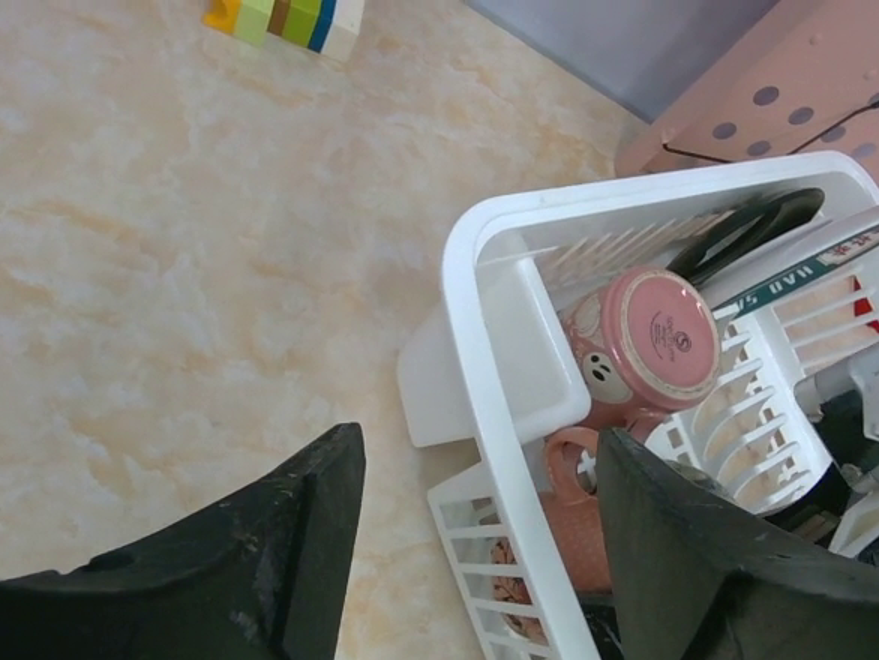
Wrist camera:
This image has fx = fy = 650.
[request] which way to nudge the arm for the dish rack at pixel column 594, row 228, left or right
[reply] Right
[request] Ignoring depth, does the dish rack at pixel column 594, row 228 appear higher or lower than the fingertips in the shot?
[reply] Higher
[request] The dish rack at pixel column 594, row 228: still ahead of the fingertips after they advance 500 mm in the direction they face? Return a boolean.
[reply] False
